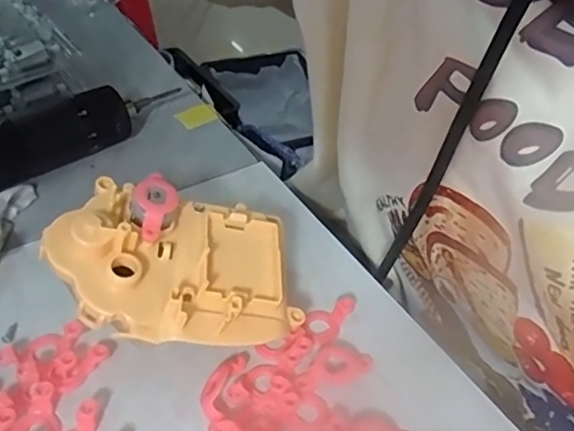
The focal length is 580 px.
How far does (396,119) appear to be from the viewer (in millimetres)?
242

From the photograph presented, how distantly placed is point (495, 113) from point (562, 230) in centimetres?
4.6

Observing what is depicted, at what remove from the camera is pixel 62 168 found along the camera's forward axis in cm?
33.8

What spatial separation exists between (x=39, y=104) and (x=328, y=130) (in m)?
0.195

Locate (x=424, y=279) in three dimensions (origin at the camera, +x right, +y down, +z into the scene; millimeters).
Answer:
(69, 32, 293)

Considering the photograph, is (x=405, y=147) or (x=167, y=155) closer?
(x=405, y=147)

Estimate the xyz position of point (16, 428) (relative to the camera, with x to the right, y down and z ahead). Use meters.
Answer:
(-0.102, 0.081, 0.220)

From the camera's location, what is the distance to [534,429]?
270 millimetres

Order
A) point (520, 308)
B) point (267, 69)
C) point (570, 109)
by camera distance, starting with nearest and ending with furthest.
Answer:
point (570, 109), point (520, 308), point (267, 69)

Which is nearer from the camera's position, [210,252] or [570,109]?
[570,109]

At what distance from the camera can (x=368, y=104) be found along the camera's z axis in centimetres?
25.6

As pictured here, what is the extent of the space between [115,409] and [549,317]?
17.0 centimetres

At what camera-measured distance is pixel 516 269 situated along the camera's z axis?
0.217 metres

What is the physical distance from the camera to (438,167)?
0.756ft

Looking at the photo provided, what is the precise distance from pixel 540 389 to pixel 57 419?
0.199m

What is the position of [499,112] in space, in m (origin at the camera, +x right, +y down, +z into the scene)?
(0.073, -0.035, 0.200)

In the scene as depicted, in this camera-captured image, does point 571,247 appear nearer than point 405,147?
Yes

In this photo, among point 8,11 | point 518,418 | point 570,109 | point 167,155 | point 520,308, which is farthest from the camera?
point 8,11

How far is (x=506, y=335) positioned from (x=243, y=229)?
12.0cm

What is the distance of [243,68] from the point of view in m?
1.834

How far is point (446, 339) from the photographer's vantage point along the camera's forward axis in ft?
1.013

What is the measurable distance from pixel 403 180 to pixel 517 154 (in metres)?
0.061

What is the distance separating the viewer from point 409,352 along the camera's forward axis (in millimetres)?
274
